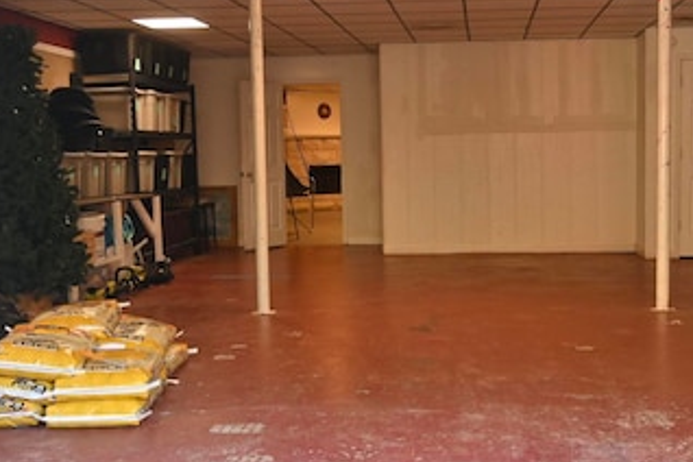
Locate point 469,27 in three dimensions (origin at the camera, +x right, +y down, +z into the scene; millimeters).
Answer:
(1380, -2267, 9167)

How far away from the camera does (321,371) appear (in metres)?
4.91

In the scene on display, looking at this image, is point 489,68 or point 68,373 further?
point 489,68

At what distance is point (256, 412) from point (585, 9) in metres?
5.67

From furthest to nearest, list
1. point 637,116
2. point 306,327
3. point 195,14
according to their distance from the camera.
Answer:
point 637,116 > point 195,14 > point 306,327

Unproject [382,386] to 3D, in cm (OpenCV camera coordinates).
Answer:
(20, 85, 453)

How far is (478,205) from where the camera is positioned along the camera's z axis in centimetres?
1056

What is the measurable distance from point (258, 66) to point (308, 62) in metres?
4.90

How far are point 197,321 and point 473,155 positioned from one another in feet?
16.8

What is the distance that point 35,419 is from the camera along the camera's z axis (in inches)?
162

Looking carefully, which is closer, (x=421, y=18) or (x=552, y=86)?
(x=421, y=18)

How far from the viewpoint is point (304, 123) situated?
18592 millimetres

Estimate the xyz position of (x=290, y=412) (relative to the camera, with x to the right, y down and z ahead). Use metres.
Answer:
(-0.27, 0.89, 4.12)

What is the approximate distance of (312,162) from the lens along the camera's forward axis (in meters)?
18.5

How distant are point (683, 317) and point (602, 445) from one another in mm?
3051

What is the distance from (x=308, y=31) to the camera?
9.39 m

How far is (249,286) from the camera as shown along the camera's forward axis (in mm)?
8285

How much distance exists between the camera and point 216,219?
1195 cm

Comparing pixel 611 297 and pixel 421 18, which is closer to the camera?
pixel 611 297

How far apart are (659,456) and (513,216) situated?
7333 mm

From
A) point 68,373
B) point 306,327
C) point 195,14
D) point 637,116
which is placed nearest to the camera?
point 68,373

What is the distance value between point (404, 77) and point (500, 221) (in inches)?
86.7

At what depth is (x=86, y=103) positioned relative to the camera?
822cm
